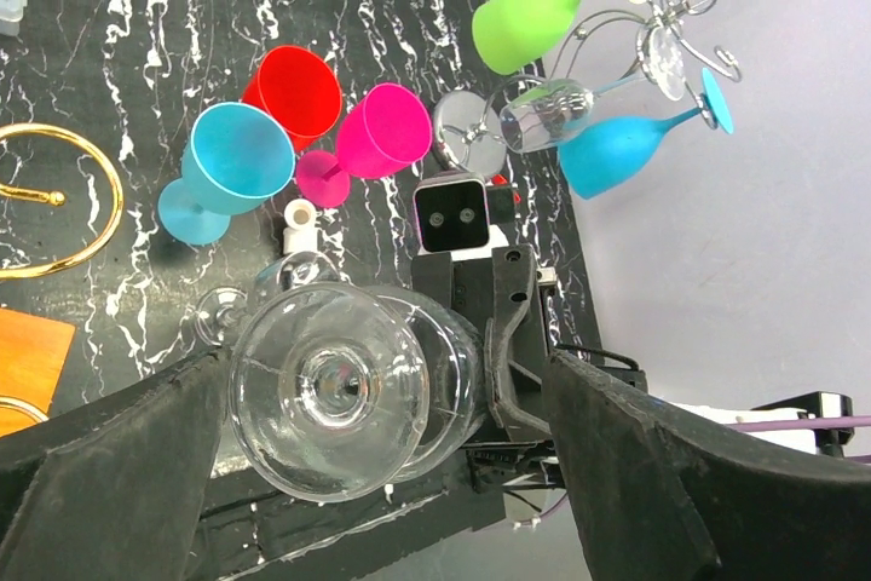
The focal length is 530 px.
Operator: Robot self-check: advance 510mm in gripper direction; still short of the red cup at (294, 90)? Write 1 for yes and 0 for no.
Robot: 0
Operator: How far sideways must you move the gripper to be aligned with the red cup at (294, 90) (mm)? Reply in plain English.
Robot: I need to move sideways to line up with the red cup at (294, 90), and the move is 94mm left.
